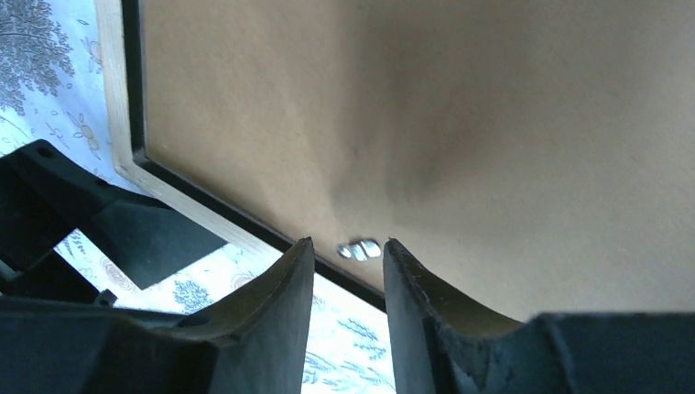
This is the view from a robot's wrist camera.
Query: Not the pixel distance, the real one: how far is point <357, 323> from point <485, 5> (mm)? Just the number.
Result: 171
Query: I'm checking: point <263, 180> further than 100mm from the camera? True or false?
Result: true
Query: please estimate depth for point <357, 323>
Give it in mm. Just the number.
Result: 222
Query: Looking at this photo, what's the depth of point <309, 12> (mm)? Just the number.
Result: 135
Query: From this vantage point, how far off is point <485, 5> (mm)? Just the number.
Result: 112
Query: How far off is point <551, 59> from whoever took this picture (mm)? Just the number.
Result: 111
